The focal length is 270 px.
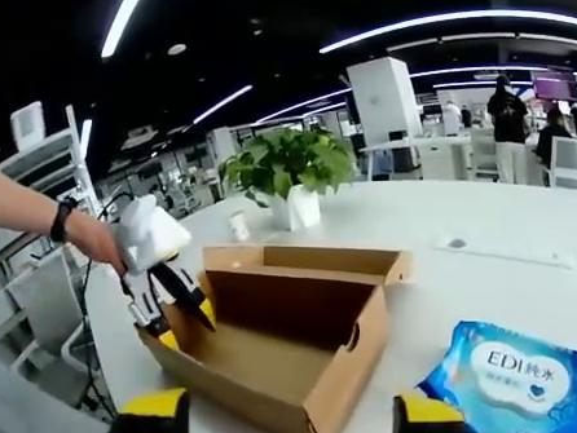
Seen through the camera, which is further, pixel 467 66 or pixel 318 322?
pixel 467 66

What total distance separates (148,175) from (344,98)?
4795mm

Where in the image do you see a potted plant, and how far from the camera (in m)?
(291,169), 0.708 m

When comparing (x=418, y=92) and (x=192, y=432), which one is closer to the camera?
(x=192, y=432)

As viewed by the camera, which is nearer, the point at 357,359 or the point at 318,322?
the point at 357,359

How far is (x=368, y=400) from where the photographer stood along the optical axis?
214 mm

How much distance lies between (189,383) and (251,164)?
56.5 centimetres

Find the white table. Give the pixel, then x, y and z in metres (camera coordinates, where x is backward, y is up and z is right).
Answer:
(511, 247), at (-0.389, -0.034, 0.421)

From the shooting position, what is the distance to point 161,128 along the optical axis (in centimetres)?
529.3

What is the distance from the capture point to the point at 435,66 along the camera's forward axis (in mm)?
4913

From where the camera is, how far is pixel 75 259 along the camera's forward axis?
1.686m

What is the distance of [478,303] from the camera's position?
293 mm

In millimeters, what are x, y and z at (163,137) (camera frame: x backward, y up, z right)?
(-5638, 1918, -2807)

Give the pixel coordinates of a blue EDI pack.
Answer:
(519, 383)

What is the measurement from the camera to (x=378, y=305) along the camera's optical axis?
0.803 ft

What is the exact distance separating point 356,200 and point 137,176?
5.854 metres

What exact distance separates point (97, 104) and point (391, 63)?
5.174 metres

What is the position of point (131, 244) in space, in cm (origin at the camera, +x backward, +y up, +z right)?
(-25.7, -2.4, -16.8)

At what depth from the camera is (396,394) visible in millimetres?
209

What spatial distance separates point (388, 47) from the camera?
433.5cm
